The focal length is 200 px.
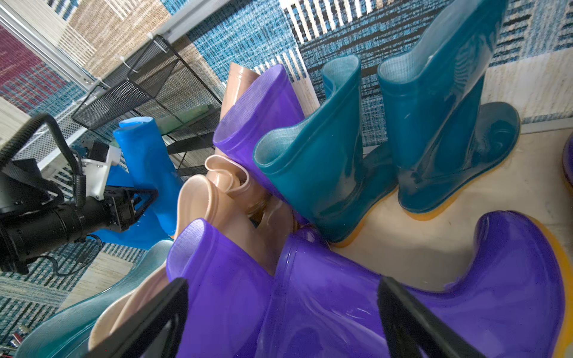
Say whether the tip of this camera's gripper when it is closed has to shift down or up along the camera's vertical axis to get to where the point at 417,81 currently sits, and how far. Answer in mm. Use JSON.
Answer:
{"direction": "up", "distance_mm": 123}

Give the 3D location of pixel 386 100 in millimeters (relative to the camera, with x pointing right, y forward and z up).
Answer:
(94, 185, 66)

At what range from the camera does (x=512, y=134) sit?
32.2 cm

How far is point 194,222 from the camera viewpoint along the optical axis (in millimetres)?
186

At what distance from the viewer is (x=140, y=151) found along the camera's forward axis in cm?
39.9

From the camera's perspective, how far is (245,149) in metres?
0.272

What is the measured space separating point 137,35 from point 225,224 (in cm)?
47.5

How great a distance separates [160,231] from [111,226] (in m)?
0.134

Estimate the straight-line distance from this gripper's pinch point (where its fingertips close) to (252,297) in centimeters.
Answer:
12.6

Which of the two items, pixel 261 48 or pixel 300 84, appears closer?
pixel 261 48

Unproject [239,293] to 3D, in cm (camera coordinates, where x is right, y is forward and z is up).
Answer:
(-4.1, 18.9, -10.2)

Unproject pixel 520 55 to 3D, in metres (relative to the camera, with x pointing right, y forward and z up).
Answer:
(0.363, 0.307, 0.174)

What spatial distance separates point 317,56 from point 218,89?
268 millimetres

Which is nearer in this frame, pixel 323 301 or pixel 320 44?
pixel 323 301

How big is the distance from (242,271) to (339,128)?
6.75 inches

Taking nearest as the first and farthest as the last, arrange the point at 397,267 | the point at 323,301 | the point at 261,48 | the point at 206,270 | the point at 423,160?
the point at 206,270
the point at 323,301
the point at 423,160
the point at 397,267
the point at 261,48

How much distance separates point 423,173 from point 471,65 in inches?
4.76

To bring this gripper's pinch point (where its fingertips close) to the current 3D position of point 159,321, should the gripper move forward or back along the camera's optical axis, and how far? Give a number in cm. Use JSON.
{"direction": "back", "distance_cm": 2.1}

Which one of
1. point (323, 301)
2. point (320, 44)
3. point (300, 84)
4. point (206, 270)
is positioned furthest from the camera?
point (300, 84)

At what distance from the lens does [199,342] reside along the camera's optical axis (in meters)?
0.154

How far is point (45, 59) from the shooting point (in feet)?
1.759

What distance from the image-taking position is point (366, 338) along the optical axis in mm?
197

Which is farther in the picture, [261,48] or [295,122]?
[261,48]

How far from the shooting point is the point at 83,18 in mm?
447

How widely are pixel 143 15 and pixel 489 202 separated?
2.314ft

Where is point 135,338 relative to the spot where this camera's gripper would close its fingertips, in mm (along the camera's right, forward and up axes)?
(-47, -32, 3)

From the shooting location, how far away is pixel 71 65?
0.560m
